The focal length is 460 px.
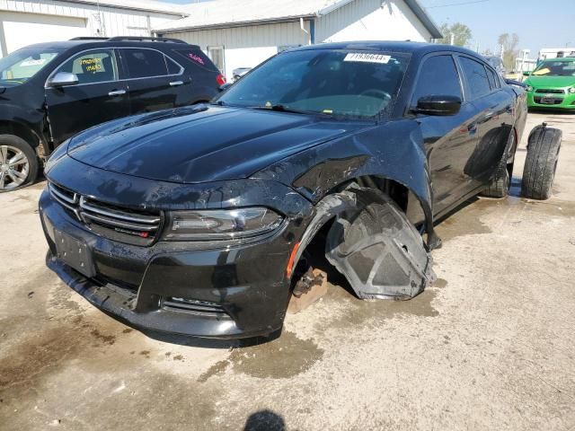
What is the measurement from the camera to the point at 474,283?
3324 mm

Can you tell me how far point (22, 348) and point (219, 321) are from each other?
4.25ft

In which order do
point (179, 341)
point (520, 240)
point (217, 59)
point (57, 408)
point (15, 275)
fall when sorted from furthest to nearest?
1. point (217, 59)
2. point (520, 240)
3. point (15, 275)
4. point (179, 341)
5. point (57, 408)

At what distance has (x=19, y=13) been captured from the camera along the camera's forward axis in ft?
48.6

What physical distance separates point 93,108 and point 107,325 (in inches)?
165

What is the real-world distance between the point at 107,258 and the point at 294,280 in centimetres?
111

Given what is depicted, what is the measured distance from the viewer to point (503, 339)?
2629 millimetres

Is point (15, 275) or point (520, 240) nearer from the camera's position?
point (15, 275)

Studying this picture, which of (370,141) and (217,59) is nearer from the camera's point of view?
(370,141)

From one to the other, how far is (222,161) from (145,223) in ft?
1.49

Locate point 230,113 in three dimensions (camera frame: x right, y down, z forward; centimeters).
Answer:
(-39, -69, 314)

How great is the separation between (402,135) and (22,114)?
481 cm

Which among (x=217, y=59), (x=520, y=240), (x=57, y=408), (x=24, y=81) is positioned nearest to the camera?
(x=57, y=408)

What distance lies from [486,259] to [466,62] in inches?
71.0

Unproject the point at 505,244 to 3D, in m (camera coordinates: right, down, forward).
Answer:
(1.92, 0.26, 4.07)

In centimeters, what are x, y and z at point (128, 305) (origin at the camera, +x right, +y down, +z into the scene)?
(-74, 42, 216)

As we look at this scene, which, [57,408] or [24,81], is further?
[24,81]

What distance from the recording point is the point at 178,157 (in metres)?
2.27

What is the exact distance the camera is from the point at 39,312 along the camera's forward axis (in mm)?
2918

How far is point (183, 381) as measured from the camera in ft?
7.54

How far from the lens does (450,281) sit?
335 cm

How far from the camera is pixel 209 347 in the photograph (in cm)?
255

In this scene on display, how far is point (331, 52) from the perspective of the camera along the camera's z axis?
3586 mm
